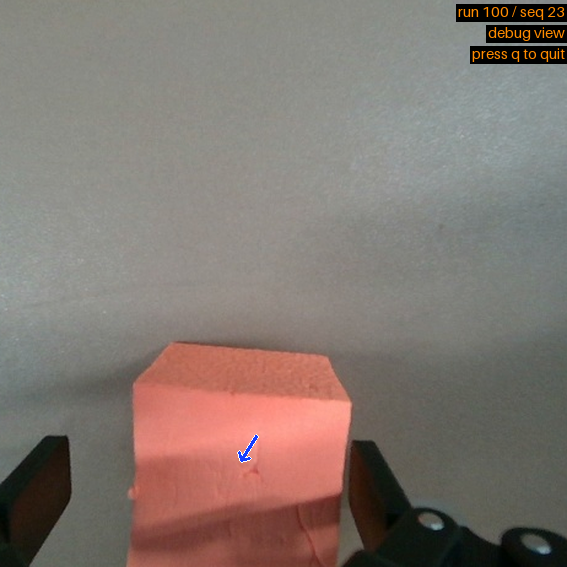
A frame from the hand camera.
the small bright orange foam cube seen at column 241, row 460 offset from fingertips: 0.4 inches right; 0.7 inches up; 1.3 inches back
